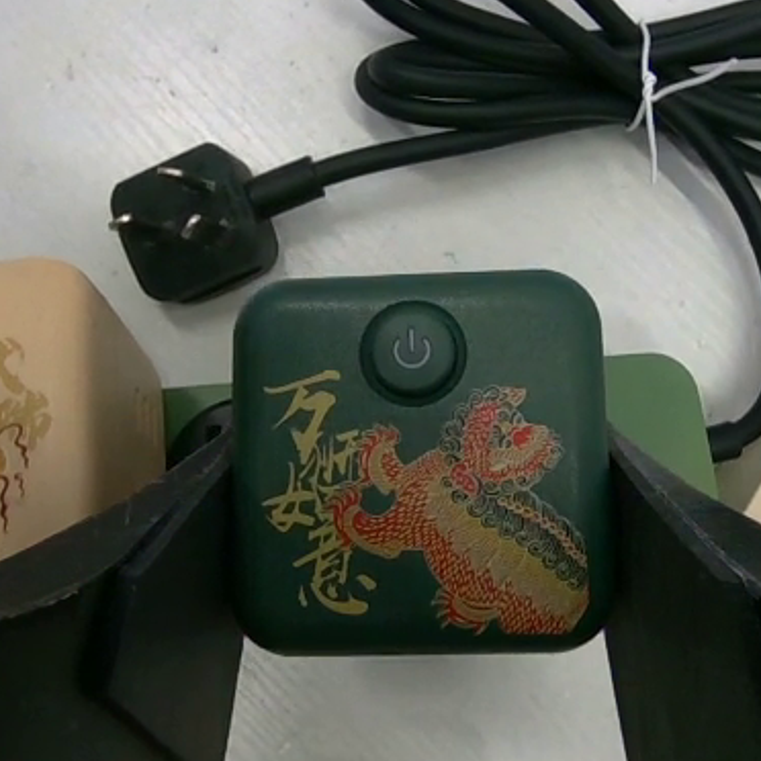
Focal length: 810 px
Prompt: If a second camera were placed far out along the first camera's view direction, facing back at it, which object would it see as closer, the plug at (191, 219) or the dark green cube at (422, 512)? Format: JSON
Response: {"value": "the plug"}

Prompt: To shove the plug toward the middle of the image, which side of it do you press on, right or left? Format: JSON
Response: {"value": "left"}

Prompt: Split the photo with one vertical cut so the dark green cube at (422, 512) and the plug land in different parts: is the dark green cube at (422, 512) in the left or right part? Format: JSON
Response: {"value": "right"}

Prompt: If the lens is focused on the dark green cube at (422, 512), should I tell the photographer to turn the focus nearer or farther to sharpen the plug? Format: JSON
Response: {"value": "farther"}

